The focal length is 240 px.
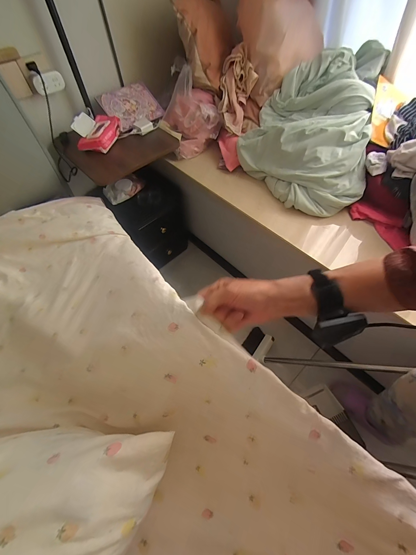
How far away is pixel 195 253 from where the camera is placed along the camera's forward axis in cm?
136.9

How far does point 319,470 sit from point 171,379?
0.267 metres

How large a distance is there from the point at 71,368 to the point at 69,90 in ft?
3.016

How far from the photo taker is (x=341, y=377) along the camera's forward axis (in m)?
0.980

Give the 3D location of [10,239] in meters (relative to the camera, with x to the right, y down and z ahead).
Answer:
(-0.599, -0.114, 0.740)

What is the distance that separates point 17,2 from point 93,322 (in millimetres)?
903

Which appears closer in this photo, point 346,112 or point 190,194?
point 346,112

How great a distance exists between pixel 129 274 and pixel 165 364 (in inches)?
9.52

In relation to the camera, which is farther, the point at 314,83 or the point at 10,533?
the point at 314,83

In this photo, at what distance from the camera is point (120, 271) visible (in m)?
0.579

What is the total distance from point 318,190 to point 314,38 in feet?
1.868

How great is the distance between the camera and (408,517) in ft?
1.163

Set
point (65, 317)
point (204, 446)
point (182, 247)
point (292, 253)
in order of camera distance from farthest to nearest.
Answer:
1. point (182, 247)
2. point (292, 253)
3. point (65, 317)
4. point (204, 446)

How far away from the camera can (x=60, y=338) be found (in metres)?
0.513

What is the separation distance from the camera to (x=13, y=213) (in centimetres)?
78.0

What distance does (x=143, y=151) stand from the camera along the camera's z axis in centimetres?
84.5

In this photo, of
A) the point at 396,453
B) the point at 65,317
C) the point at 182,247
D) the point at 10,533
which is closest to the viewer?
the point at 10,533

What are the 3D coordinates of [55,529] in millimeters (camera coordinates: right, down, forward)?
(-190, 313, 303)

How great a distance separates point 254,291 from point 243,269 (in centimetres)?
79.6

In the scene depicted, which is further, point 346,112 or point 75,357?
point 346,112

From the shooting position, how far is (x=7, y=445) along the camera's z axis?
0.401 metres

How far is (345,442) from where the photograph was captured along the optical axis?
359 mm

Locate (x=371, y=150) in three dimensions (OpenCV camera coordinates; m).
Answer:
(0.532, -0.414, 0.792)
